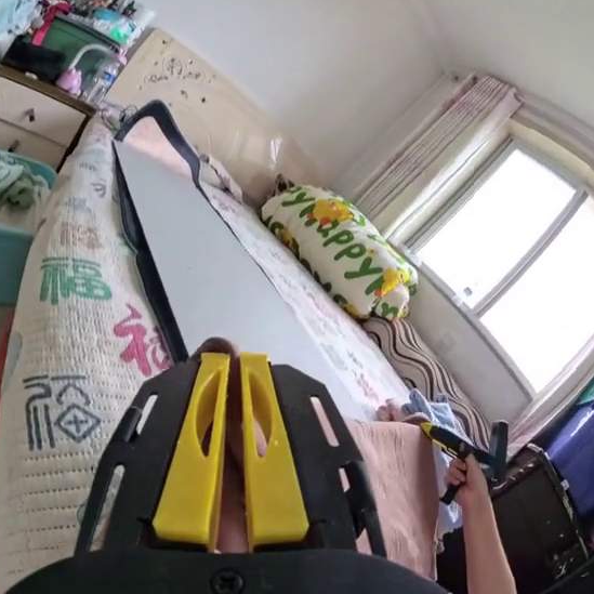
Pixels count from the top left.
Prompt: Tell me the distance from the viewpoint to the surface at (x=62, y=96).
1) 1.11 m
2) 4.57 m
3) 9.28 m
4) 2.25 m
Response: 1

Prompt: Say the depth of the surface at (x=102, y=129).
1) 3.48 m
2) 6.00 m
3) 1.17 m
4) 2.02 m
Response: 3

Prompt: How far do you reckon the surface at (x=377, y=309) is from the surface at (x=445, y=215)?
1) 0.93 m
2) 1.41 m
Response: 2

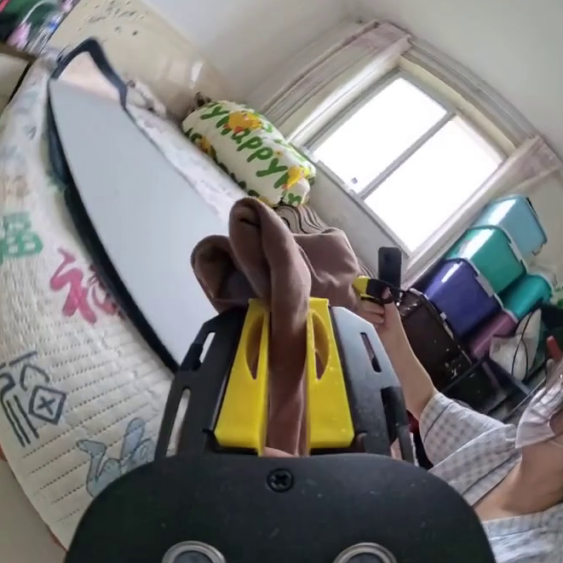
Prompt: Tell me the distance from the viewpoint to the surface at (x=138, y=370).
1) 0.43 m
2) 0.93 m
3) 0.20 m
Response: 3

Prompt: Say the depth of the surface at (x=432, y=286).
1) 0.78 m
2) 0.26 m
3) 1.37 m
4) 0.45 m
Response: 3

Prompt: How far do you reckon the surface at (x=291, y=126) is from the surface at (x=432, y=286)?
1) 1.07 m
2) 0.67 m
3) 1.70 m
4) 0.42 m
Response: 3

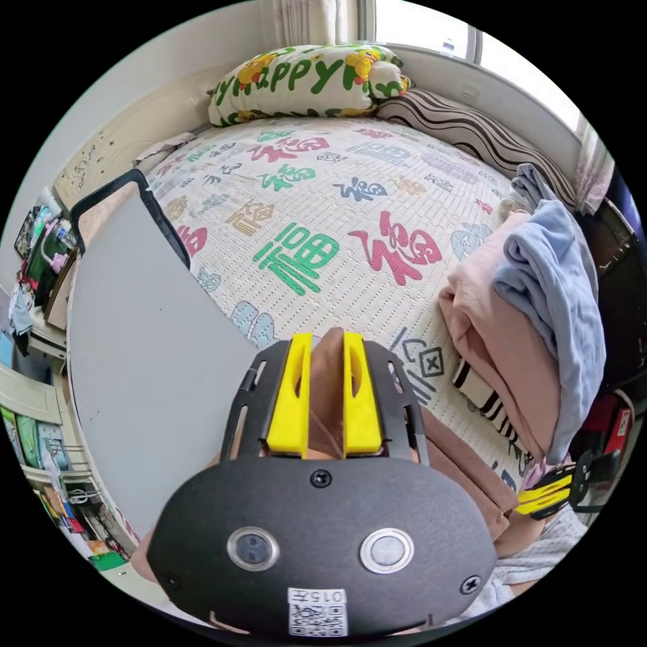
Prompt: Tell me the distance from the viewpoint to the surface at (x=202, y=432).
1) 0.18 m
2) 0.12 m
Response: 1

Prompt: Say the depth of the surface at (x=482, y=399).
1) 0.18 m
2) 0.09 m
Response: 1

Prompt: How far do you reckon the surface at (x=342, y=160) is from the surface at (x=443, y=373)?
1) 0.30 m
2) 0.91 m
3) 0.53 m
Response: 3

